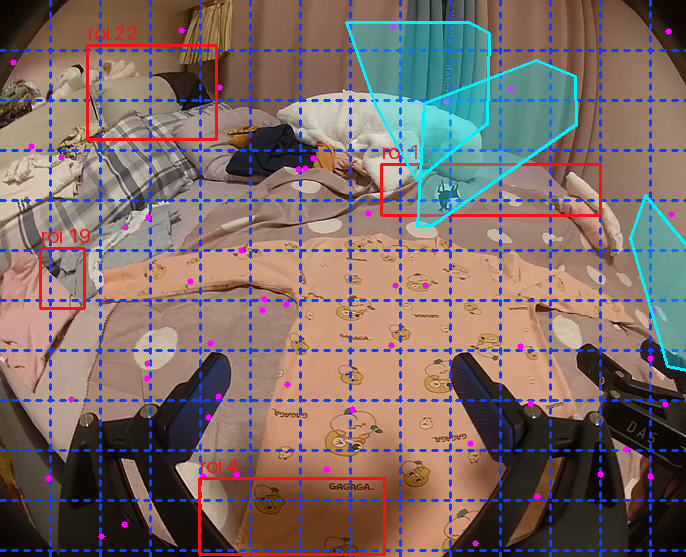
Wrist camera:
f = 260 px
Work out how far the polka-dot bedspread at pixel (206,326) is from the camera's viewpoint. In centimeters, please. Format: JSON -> {"result_cm": 28.4}
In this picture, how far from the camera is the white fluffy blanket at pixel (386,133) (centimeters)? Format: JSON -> {"result_cm": 57.1}
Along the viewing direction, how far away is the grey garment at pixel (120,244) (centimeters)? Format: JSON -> {"result_cm": 38.6}
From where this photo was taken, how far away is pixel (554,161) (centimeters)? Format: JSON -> {"result_cm": 109.5}
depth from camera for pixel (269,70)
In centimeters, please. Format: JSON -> {"result_cm": 104.9}
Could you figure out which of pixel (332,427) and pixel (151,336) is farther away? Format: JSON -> {"result": "pixel (151,336)"}
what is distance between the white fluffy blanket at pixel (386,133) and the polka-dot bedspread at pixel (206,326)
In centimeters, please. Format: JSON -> {"result_cm": 57.4}
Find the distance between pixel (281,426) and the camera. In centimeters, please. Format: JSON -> {"result_cm": 19.7}
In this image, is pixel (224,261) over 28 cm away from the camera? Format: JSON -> {"result": true}
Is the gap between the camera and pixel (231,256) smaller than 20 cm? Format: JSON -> {"result": false}
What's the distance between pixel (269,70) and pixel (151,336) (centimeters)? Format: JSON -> {"result_cm": 145.2}
